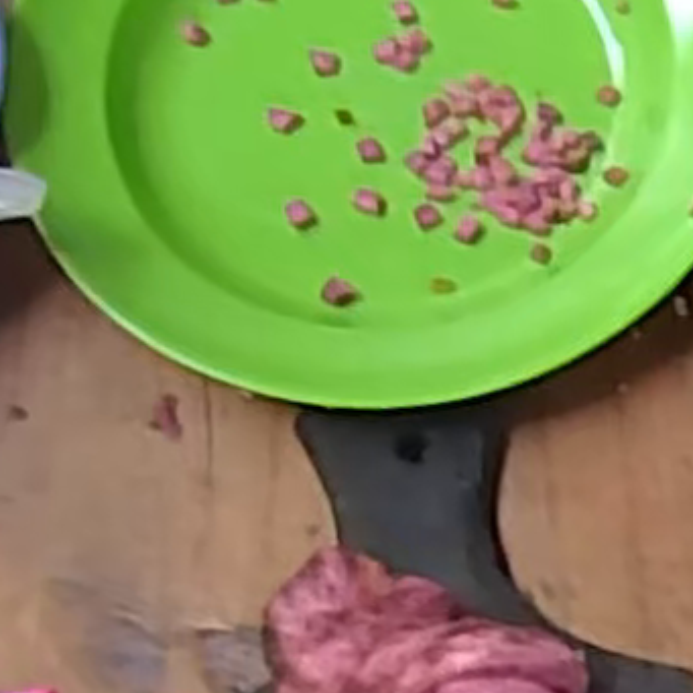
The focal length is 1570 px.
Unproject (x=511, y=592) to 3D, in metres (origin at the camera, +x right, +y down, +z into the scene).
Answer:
(0.043, 0.064, 0.410)

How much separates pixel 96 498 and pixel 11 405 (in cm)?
4.1

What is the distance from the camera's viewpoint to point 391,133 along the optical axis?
1.557ft

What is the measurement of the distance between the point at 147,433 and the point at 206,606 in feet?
0.17

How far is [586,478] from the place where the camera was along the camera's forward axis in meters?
0.42

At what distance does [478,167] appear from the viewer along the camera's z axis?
0.46m

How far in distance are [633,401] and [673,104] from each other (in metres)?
0.09

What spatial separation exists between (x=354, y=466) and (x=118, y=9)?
6.62 inches

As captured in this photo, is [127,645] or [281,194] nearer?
[127,645]

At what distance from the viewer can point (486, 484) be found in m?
0.42

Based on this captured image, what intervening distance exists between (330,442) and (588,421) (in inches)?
2.80

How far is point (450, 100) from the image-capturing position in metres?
0.47

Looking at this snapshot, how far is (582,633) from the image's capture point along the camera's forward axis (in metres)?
0.41

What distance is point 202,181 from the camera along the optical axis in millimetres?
467

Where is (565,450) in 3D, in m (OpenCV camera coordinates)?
(0.060, 0.028, 0.428)

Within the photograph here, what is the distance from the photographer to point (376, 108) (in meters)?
0.48

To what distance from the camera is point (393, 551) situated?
415mm

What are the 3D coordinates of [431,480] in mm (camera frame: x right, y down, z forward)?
(23, 36, 420)

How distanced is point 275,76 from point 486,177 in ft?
0.26
